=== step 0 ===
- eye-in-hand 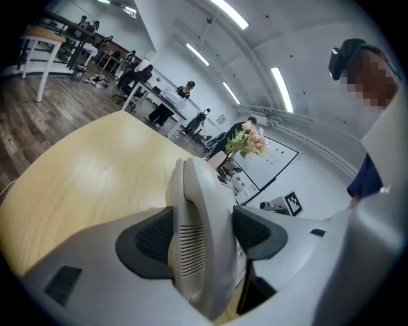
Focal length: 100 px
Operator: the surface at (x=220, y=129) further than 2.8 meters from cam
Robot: Yep.
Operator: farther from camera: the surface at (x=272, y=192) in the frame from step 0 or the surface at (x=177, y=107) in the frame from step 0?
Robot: The surface at (x=272, y=192) in the frame from step 0.
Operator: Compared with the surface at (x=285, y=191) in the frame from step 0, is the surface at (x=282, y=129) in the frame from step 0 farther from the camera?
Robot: Yep.
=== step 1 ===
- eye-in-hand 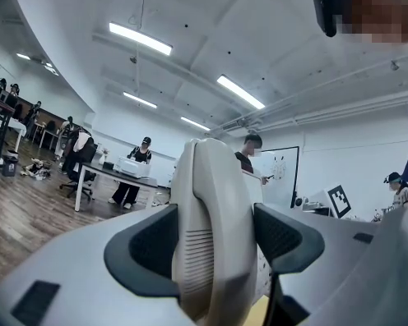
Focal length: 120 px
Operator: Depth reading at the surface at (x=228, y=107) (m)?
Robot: 4.29 meters.
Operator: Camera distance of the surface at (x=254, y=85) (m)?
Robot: 2.93 meters.
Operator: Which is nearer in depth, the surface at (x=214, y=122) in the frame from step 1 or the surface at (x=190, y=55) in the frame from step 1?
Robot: The surface at (x=190, y=55) in the frame from step 1.
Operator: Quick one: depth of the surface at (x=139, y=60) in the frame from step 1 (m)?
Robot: 2.84 meters.
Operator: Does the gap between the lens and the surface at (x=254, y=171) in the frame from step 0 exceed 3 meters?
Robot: Nope.
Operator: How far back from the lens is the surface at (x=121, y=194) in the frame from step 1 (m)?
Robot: 2.48 meters.
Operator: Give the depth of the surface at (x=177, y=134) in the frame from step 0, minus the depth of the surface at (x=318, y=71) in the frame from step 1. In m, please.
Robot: 2.06 meters.
